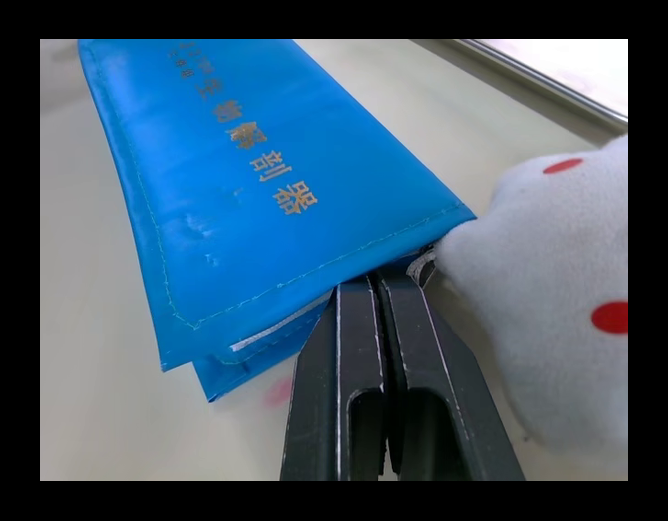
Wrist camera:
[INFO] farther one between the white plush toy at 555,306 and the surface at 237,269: the surface at 237,269
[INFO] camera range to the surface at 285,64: 5.8 in
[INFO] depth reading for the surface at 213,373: 3.7 in
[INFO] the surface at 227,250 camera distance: 3.8 in
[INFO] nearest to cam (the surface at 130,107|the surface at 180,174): the surface at 180,174
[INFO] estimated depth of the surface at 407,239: 3.6 in
